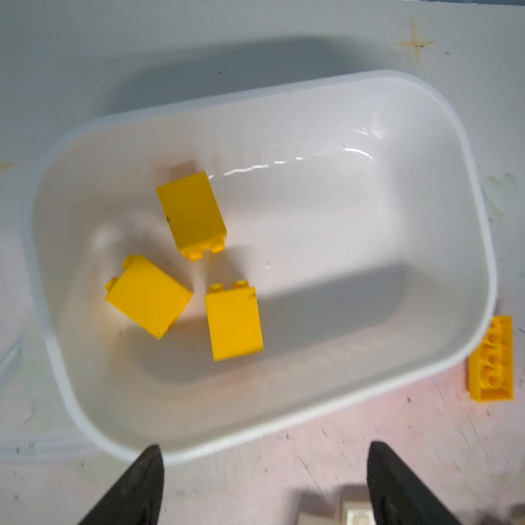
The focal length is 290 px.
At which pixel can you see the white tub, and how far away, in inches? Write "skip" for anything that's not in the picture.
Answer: [333, 253], 8.9 inches
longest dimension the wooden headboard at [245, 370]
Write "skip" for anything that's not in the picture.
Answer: skip
